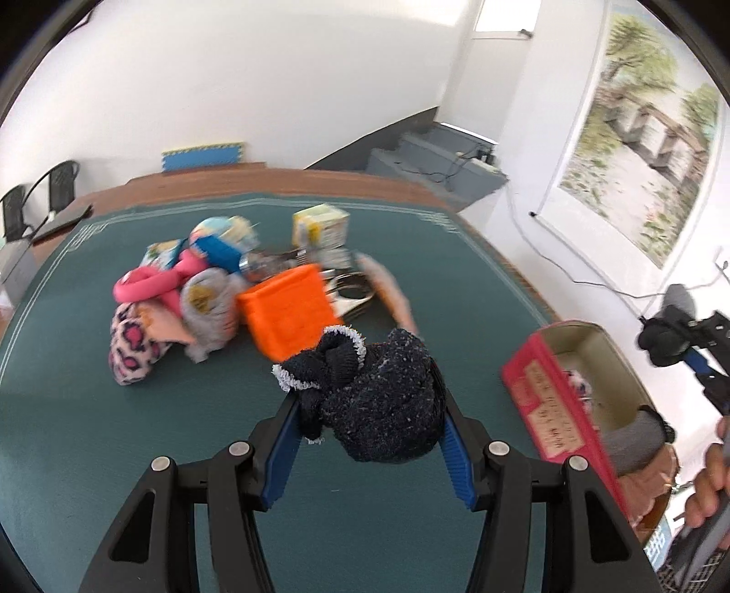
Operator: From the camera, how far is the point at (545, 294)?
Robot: approximately 119.4 cm
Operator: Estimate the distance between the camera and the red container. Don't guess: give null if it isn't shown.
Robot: approximately 19.1 cm
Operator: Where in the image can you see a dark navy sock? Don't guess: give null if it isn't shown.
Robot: (379, 392)
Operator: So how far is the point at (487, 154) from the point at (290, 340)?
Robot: approximately 166.4 cm
